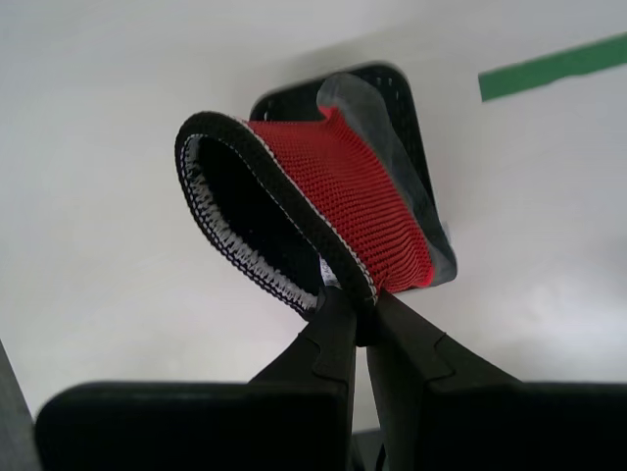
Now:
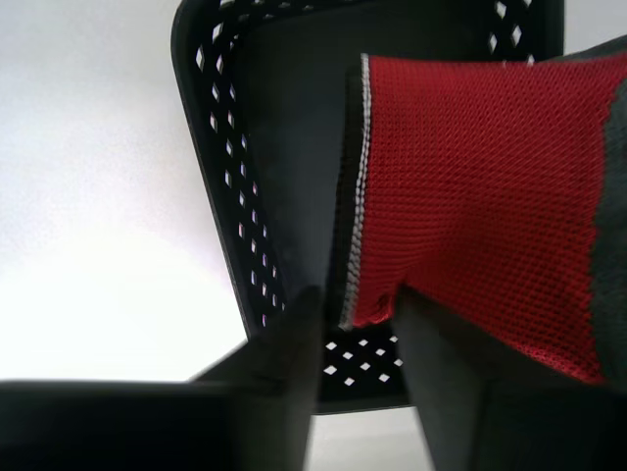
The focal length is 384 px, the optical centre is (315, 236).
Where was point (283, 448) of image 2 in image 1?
on the gripper
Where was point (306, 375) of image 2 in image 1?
on the gripper
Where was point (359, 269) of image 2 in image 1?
moved
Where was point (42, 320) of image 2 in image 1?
[166, 288]
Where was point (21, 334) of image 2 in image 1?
[153, 298]
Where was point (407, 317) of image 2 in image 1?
on the gripper
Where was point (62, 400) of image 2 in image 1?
on the gripper
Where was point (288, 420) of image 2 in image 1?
on the gripper
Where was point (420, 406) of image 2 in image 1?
on the gripper
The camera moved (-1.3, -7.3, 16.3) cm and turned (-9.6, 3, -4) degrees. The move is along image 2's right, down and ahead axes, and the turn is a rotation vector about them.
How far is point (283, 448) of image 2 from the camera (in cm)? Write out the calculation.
Match in image 1: it moves with the camera, so can't triangulate
Depth ≈ 5.3 cm
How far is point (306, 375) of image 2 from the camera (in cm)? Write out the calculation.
Match in image 1: it moves with the camera, so can't triangulate
Depth ≈ 6.9 cm
